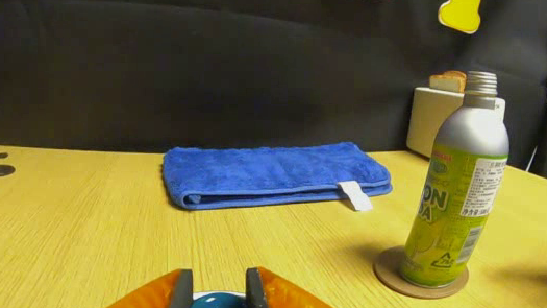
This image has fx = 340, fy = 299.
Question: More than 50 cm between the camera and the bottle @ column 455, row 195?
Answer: No.

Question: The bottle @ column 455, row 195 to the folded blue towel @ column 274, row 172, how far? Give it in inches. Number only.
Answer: 10.5

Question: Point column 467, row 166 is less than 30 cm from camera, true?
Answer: Yes.

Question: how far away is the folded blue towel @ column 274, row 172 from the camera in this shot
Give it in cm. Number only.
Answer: 44.9

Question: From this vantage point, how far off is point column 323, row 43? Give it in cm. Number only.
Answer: 56.7

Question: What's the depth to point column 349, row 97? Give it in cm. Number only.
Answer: 63.0

